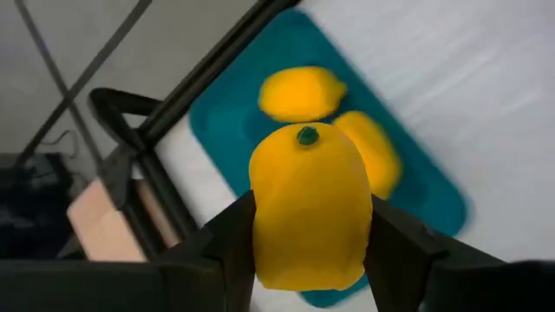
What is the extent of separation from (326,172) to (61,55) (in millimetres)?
2177

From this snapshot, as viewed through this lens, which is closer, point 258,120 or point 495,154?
point 495,154

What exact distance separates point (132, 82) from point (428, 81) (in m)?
1.559

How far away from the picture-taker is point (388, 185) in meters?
0.181

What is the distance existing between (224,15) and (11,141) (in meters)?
1.817

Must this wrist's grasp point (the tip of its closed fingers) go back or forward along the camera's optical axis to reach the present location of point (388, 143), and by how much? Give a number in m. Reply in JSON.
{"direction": "forward", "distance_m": 0.079}

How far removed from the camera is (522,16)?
195 mm

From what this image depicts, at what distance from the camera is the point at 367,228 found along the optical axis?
8.6cm

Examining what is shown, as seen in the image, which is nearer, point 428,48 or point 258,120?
point 428,48

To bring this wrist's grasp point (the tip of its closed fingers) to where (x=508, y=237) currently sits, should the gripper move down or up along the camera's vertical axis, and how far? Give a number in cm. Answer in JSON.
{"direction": "down", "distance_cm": 3.9}

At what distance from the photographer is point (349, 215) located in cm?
8.4

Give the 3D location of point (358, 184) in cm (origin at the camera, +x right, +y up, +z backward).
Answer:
(2.4, -0.8, -8.4)

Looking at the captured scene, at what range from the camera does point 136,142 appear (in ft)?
1.007

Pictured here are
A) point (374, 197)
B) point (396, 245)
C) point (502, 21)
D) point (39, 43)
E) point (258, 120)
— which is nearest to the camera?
point (396, 245)

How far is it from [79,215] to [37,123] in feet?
6.381

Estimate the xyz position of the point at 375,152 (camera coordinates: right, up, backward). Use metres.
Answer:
(0.061, 0.004, -0.181)

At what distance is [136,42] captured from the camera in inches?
56.52

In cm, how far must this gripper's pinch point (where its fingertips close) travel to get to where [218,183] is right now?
20.0

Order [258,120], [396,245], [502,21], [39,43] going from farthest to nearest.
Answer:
[39,43], [258,120], [502,21], [396,245]

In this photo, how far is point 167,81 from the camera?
136.1cm

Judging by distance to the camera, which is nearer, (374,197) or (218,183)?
(374,197)

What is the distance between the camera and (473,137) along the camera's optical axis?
208 mm

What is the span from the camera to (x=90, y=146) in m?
1.600

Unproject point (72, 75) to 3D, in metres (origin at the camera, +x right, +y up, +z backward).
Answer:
(-1.226, 0.489, -1.643)

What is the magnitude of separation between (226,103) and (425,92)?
0.163m

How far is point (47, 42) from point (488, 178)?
2.333m

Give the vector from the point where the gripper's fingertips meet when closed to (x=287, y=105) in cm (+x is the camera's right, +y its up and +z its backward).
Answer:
(-0.4, 5.8, -9.8)
